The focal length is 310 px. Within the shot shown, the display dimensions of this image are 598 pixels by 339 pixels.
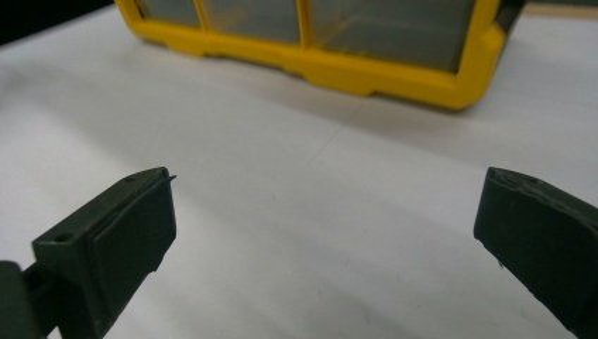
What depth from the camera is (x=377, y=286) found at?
13.6 cm

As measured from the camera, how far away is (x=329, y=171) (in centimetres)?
18.8

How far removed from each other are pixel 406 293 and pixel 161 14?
35.8 centimetres

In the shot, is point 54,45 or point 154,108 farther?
point 54,45

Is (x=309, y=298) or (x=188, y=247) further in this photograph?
(x=188, y=247)

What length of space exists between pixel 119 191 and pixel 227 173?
0.405 ft

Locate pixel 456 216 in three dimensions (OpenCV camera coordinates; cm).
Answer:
(8.1, 2.4, 15.6)

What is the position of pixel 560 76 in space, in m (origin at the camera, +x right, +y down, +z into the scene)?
(0.198, -0.070, 0.230)

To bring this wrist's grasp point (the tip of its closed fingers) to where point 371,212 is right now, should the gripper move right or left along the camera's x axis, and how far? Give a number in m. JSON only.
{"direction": "right", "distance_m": 0.030}

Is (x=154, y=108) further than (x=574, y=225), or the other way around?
(x=154, y=108)

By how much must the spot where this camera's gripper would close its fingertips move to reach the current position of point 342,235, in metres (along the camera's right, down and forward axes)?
(0.013, 0.027, 0.044)

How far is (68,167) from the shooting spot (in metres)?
0.219

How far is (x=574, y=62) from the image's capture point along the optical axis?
0.241m

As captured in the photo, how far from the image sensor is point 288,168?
0.194 m

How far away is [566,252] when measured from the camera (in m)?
0.065

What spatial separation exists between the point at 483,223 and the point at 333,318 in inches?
2.90

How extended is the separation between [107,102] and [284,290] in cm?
24.8

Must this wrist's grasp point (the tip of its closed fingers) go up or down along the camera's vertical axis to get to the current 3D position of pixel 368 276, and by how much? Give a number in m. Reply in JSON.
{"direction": "down", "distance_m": 0.042}

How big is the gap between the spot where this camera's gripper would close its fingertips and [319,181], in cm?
7.1

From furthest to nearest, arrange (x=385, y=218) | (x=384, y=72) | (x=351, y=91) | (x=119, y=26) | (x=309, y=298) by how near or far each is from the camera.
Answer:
(x=119, y=26), (x=351, y=91), (x=384, y=72), (x=385, y=218), (x=309, y=298)

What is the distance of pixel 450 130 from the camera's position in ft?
0.664

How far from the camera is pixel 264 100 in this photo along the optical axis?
9.95 inches

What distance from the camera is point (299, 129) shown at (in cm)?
22.1

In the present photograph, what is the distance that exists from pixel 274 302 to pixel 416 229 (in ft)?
0.255

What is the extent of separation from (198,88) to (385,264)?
22.5 cm

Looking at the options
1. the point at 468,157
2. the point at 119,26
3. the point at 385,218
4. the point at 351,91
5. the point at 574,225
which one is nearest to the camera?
the point at 574,225

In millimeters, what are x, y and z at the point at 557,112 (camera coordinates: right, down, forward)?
(173, -38, 202)
